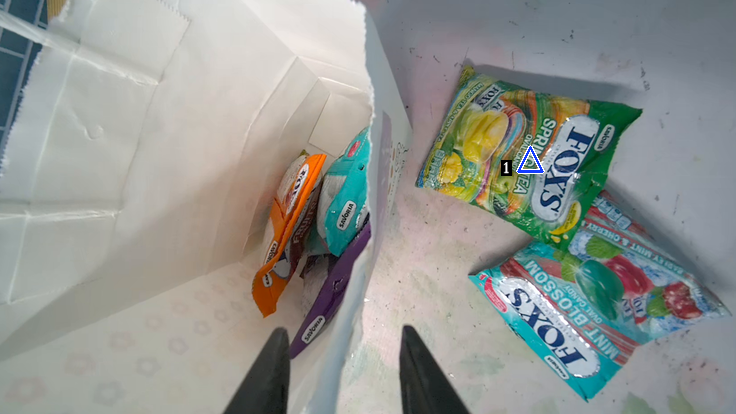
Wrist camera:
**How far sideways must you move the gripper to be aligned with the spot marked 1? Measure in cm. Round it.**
Right by 18 cm.

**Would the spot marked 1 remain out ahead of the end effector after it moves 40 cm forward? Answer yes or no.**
No.

